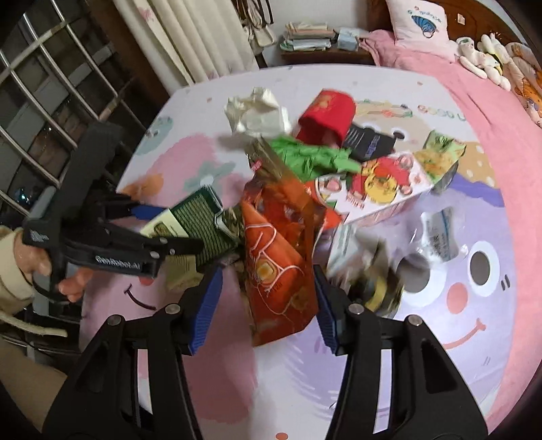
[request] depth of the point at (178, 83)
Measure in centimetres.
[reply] Approximately 55 cm.
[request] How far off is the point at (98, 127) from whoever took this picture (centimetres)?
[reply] Approximately 9 cm.
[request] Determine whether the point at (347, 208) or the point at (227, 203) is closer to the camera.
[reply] The point at (347, 208).
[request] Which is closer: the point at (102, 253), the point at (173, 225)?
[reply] The point at (102, 253).
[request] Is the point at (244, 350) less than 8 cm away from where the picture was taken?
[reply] No.
